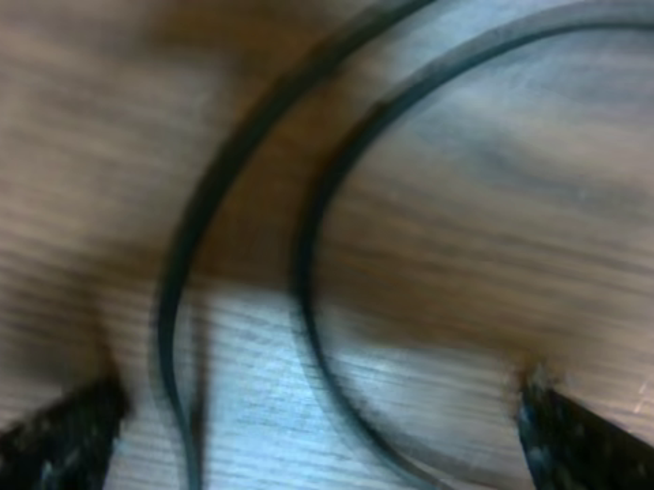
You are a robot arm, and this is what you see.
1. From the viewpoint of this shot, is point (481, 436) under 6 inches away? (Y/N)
Y.
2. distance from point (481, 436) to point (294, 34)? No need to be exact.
Roughly 4 inches.
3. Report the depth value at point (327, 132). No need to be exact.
Roughly 3 inches.
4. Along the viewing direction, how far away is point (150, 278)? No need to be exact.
Roughly 3 inches.
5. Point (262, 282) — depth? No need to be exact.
Roughly 3 inches.
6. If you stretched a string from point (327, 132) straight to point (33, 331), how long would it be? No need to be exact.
Roughly 3 inches.
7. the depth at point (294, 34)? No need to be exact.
Roughly 3 inches.
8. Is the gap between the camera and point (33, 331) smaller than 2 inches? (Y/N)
N.
